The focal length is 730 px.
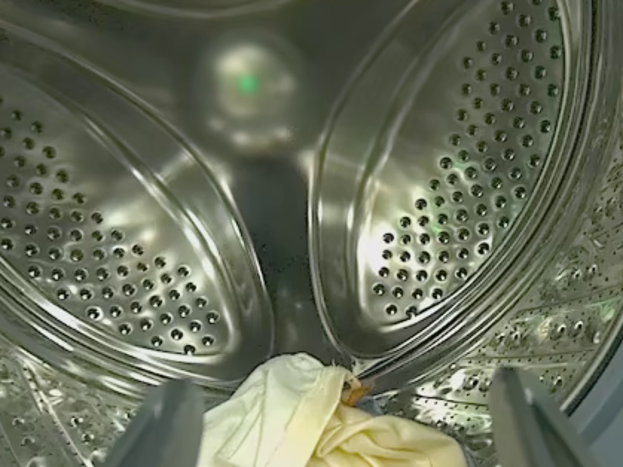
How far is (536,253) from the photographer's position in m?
0.551

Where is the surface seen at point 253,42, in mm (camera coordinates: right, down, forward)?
(-36, -120, 474)

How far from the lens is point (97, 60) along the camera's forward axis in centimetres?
48.8

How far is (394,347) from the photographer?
0.589m

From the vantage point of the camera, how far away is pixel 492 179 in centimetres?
53.6

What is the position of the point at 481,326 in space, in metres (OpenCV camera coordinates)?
(0.133, 0.074, 0.562)

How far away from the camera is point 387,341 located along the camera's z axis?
1.927 feet

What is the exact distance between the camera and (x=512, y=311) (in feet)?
1.779

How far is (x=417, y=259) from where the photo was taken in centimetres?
56.3

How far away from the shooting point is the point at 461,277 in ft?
1.864

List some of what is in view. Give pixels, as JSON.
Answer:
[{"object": "steel drum", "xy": [85, 174]}]
